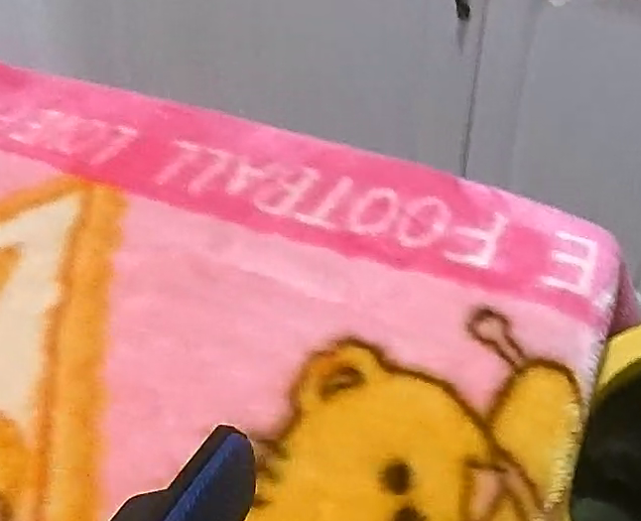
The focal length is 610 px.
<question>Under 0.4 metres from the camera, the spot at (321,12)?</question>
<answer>no</answer>
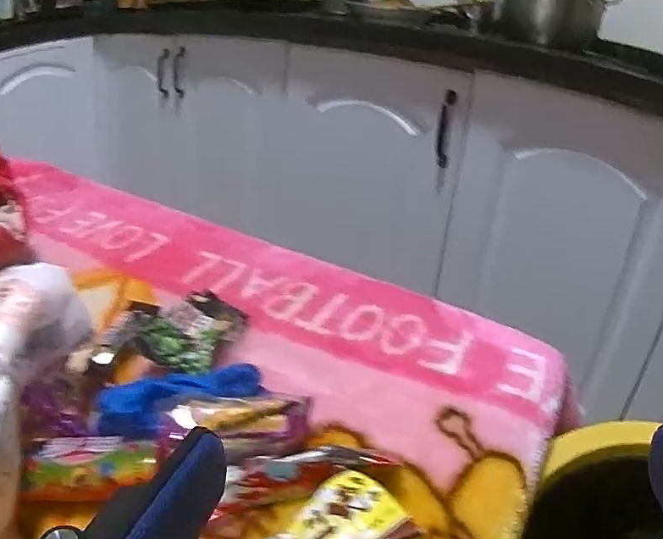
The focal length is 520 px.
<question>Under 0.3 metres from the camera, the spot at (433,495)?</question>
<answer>yes</answer>
